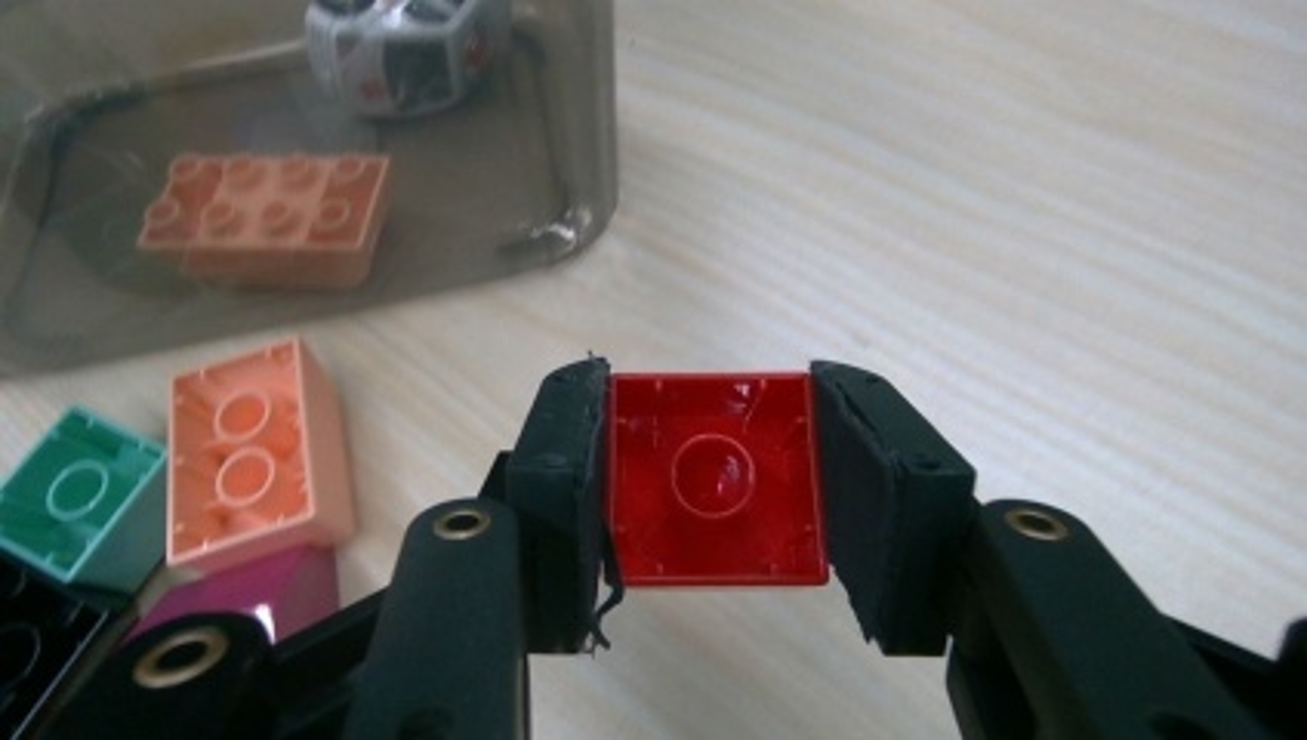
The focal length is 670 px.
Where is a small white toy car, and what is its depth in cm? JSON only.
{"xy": [405, 53], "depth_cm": 19.5}
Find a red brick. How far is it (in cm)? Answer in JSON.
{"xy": [713, 479], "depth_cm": 9.9}
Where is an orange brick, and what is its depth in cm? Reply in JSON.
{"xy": [248, 451], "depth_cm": 15.2}
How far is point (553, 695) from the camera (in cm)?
14.6
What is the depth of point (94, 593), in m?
0.141
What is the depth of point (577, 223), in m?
0.203
